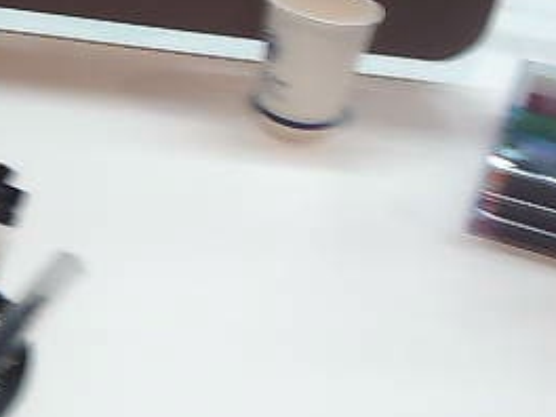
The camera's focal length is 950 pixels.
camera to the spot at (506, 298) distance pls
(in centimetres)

about 51.7 cm

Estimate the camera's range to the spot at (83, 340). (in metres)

about 0.416 m

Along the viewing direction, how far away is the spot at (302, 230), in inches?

about 21.3 in

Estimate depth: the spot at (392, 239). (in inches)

about 21.7 in

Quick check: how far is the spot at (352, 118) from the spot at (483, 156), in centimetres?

about 9.1 cm

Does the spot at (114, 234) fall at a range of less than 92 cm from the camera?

yes

